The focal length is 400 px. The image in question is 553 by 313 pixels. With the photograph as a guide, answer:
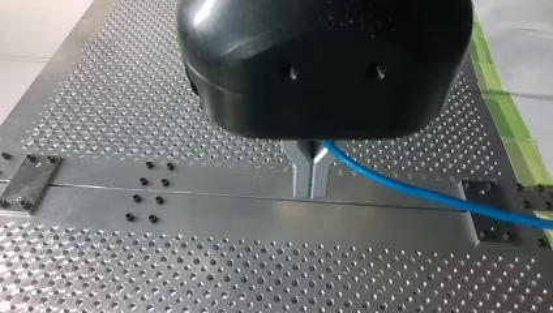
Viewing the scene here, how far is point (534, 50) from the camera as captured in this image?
0.810 m

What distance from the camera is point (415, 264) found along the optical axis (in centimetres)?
48.3

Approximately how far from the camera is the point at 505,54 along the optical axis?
0.788 metres

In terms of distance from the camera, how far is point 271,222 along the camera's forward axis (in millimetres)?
517

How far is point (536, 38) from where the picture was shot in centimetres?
84.3

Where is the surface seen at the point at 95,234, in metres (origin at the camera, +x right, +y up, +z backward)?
(-0.233, -0.082, -0.501)

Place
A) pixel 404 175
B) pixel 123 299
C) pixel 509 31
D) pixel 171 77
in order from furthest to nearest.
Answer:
pixel 509 31, pixel 171 77, pixel 404 175, pixel 123 299

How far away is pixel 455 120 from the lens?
0.652 m

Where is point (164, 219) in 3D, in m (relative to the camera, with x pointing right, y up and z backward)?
(-0.151, -0.066, -0.517)

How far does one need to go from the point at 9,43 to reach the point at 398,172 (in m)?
0.792

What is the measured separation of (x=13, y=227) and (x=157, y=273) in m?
0.202

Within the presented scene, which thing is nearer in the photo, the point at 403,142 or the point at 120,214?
the point at 120,214

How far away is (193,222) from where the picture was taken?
0.514 m

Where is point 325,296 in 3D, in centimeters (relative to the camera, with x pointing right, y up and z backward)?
(5.1, -14.6, -45.3)

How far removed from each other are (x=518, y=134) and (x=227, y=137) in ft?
1.513

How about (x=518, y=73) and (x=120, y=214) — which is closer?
(x=120, y=214)

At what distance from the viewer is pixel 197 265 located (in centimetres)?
47.5

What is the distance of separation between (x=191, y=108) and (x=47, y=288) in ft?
1.098

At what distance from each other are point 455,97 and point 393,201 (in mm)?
270

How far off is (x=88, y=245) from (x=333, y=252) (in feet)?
0.991

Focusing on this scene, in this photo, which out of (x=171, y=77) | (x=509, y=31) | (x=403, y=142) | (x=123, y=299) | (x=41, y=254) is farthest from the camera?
(x=509, y=31)

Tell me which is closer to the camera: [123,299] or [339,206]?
[123,299]

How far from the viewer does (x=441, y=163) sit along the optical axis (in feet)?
1.936
